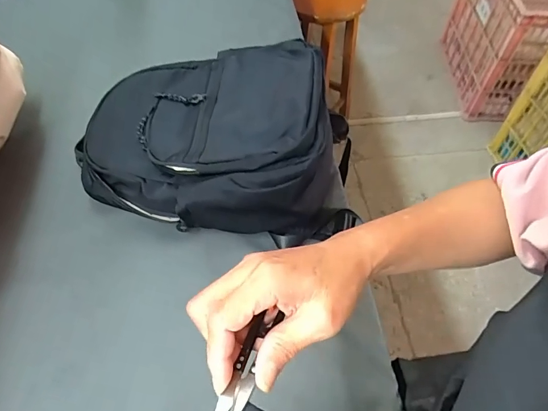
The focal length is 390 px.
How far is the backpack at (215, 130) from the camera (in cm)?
57.9
